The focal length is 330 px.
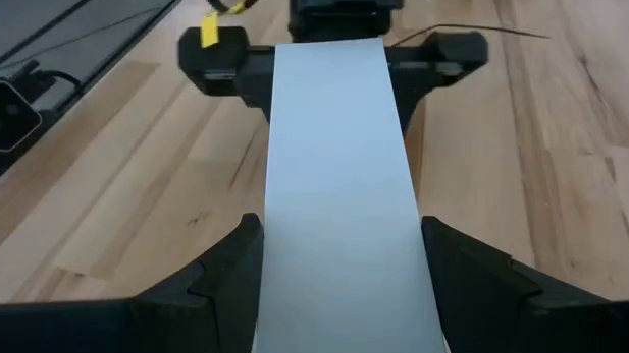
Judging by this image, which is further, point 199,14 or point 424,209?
point 199,14

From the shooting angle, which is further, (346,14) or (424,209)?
(424,209)

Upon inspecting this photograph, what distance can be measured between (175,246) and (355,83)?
15.4 cm

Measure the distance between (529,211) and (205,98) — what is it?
274 millimetres

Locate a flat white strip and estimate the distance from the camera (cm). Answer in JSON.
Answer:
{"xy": [337, 167], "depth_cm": 11.5}

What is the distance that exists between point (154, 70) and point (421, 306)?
34.4cm

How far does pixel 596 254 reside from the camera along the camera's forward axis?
191 mm

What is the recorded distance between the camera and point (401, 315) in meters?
0.091

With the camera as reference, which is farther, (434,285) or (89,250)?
(89,250)

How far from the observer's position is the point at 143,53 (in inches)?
14.09

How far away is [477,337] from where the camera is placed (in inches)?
2.87

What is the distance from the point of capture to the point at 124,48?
0.368 m

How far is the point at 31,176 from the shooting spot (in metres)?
0.256

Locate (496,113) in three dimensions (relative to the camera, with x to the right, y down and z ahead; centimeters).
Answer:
(15.0, -5.2, 26.9)

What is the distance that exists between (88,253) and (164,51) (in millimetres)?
238

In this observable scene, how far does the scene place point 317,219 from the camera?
106mm

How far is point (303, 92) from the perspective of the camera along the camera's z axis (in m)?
0.136

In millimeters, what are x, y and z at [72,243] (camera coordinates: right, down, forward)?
(-161, 45, 217)
